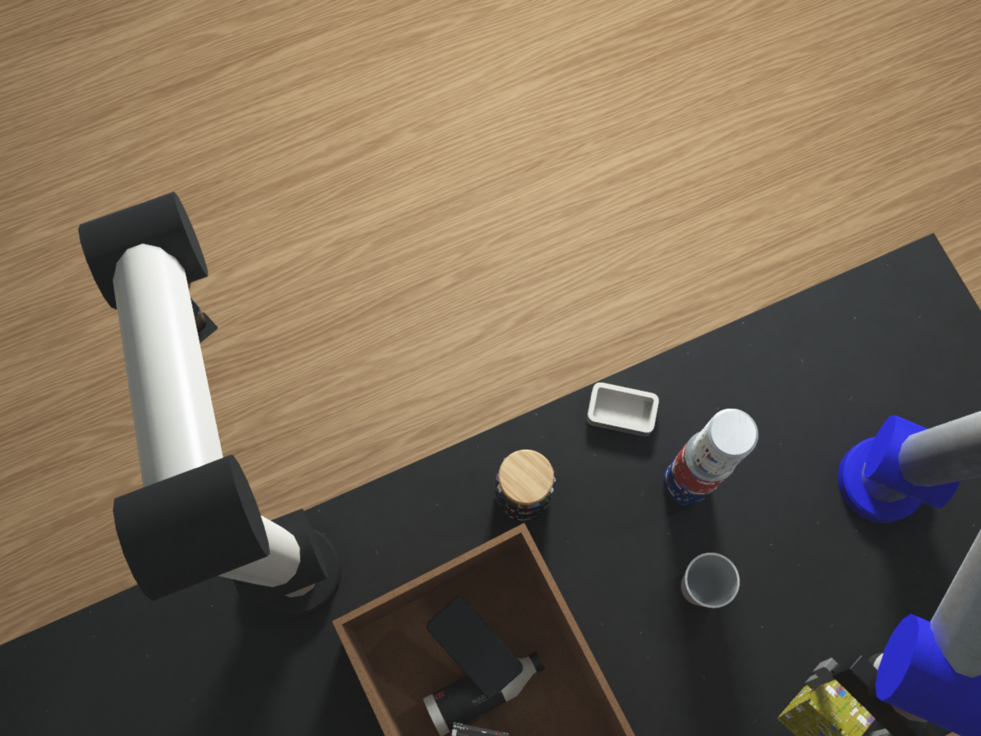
the box @ 826,712 distance from lens: 148 cm
the tray @ 622,409/the point at 154,224 farther from lens: The tray @ 622,409
camera depth of the can @ 725,442: 147 cm
farther one between the jar @ 524,485 and the point at 568,311: The point at 568,311
range to the point at 2,67: 307 cm
which farther the point at 258,371 vs the point at 524,582: The point at 258,371
straight-line distance the tray @ 622,409 to the box @ 826,712: 56 cm
more distant: the point at 143,289 or the point at 701,666: The point at 701,666
